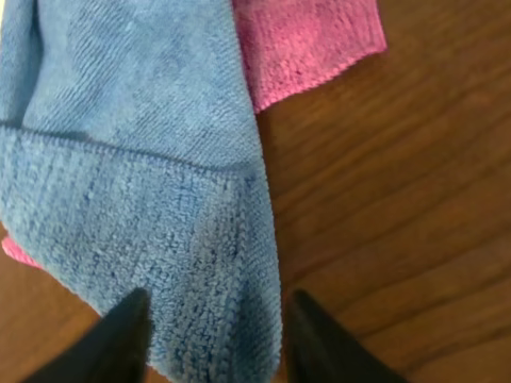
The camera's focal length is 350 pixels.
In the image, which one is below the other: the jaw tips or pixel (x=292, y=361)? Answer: pixel (x=292, y=361)
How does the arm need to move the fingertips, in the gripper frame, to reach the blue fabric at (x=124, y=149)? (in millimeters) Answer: 38 mm left, then 27 mm up, then 64 mm forward
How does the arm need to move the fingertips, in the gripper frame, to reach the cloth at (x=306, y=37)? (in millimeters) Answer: 38 mm right, then 69 mm up, then 88 mm forward
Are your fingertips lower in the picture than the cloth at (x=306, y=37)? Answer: yes
